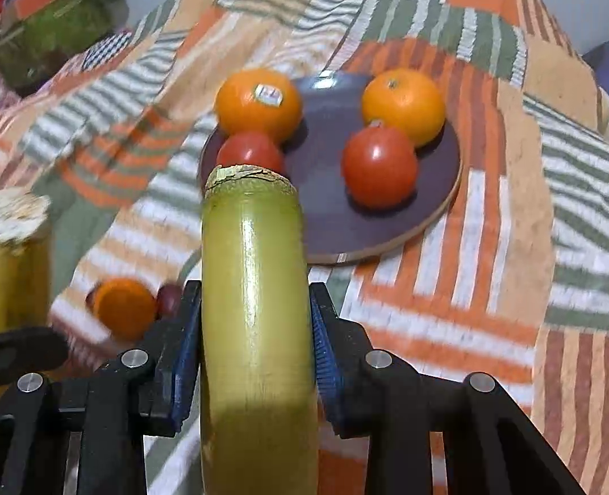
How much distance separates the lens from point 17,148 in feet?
0.923

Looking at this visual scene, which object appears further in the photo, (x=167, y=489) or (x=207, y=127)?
(x=207, y=127)

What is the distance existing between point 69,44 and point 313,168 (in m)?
1.460

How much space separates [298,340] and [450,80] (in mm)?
332

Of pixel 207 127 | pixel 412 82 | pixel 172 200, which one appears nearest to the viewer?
pixel 412 82

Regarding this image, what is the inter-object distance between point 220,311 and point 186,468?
0.107m

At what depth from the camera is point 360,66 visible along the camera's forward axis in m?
0.308

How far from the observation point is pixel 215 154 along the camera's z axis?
25.9 centimetres

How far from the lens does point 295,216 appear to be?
10.7cm

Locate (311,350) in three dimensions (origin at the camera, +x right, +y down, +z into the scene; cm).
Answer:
(0.3, 2.9, 9.7)

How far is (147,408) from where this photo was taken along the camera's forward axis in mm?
66

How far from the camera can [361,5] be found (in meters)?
0.367

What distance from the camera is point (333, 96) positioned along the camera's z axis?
0.921ft

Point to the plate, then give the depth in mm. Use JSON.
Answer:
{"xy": [319, 223], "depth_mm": 223}

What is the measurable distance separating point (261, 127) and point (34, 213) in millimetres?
169

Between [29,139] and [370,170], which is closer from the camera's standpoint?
[370,170]

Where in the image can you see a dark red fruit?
(167, 298)

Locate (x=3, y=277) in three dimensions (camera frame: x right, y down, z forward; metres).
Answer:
(-0.096, 0.013, 0.083)

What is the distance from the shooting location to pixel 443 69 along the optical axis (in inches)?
12.44
